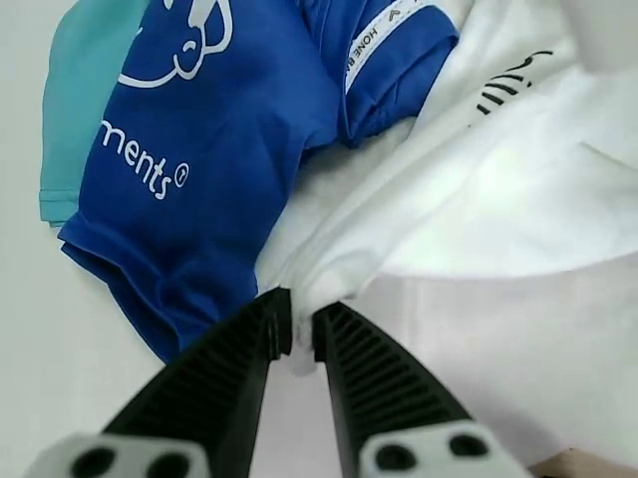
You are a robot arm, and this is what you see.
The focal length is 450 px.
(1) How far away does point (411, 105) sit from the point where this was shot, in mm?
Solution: Looks like 208mm.
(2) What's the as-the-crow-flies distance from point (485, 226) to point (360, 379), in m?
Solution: About 0.106m.
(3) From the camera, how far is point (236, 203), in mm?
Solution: Close to 201mm.
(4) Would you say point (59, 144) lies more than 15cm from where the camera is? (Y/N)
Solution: Y
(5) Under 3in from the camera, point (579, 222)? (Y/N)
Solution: N
